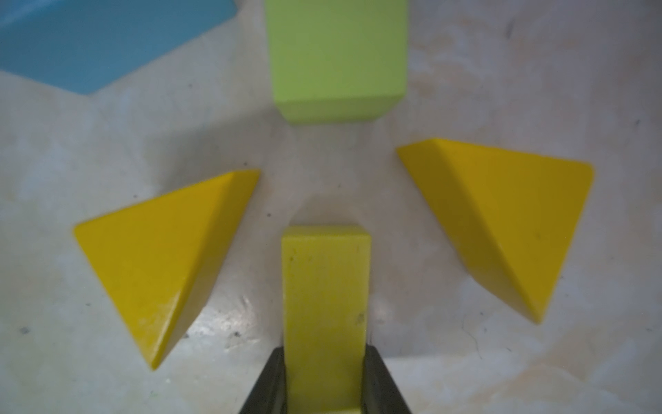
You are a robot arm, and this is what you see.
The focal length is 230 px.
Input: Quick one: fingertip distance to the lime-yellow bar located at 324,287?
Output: 38 mm.
